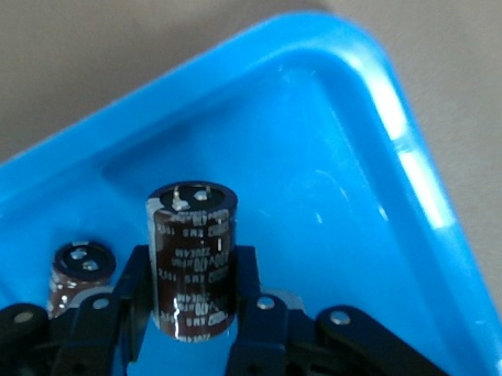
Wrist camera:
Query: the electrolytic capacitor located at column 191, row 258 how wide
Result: 2.8 centimetres
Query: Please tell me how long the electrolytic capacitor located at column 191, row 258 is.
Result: 5.3 centimetres
